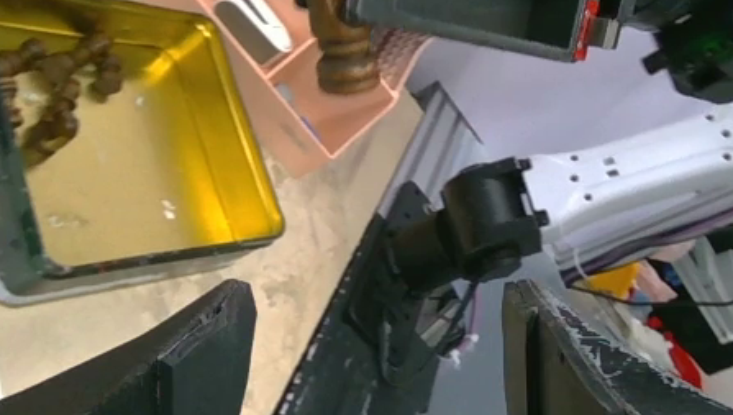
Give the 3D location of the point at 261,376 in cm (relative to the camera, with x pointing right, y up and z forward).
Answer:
(-7.0, -11.3, 48.9)

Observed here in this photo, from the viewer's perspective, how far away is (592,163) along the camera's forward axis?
0.543m

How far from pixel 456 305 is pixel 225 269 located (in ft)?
0.865

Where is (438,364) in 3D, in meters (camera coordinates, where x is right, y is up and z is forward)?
(0.065, -0.140, 0.632)

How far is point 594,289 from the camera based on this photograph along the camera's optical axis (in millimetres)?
944

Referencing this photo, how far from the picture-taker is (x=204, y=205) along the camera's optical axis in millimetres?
502

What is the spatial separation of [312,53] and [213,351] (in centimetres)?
48.7

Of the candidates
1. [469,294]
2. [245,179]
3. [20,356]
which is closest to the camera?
[20,356]

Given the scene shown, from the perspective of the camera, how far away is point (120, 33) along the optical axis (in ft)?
1.576

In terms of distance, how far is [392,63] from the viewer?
2.259 feet

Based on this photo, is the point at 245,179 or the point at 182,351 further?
the point at 245,179

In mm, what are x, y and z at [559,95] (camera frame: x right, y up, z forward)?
(232, 134, 825)

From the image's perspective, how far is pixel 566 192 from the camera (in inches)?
21.31

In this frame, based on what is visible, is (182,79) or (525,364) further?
(182,79)

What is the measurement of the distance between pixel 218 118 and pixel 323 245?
14.3 cm

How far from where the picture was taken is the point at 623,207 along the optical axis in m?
0.544

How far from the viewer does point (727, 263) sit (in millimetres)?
1389

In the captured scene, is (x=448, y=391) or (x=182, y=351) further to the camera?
(x=448, y=391)

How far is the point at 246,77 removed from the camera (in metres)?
0.547

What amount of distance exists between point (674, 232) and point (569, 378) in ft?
2.719

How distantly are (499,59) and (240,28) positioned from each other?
37.8 cm

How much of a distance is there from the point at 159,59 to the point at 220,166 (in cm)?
9.1

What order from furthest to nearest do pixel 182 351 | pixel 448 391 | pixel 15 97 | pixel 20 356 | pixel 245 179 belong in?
pixel 448 391 > pixel 245 179 > pixel 15 97 > pixel 20 356 > pixel 182 351
